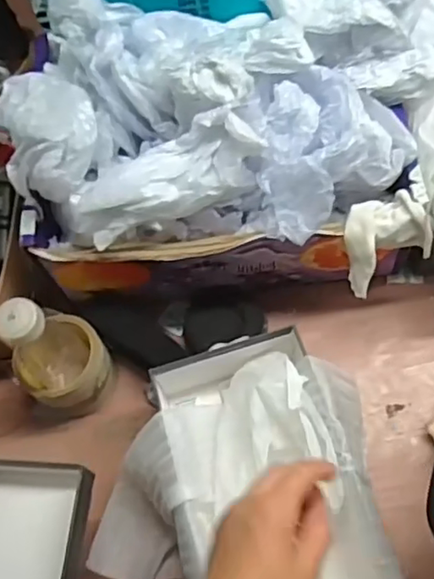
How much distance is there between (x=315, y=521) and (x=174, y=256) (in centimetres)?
28.9

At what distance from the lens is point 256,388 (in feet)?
1.884

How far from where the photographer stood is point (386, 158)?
23.21 inches

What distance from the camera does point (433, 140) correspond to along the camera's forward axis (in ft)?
1.935

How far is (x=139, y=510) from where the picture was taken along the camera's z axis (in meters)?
0.603

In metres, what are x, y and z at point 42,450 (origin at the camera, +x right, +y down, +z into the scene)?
(-0.186, 0.173, 0.666)

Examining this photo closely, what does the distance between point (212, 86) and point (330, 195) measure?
0.144 m

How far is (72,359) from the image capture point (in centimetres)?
62.0

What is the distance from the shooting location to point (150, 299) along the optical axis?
711mm

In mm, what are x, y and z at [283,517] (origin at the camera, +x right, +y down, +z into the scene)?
(42, 142, 374)

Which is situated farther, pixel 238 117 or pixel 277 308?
pixel 277 308

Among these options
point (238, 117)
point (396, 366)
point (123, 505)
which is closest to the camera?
point (238, 117)

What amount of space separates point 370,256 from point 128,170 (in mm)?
244

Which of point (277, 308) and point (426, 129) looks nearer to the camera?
point (426, 129)

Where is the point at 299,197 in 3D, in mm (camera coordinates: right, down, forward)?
(78, -86, 568)

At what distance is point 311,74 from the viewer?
59.1cm

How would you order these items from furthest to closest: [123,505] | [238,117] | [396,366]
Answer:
1. [396,366]
2. [123,505]
3. [238,117]

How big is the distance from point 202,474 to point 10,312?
232 mm

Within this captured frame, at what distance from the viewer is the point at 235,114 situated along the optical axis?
1.834ft

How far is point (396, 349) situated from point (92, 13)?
486 millimetres

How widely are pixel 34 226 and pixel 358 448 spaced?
394 mm

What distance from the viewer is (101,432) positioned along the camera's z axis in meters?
0.666
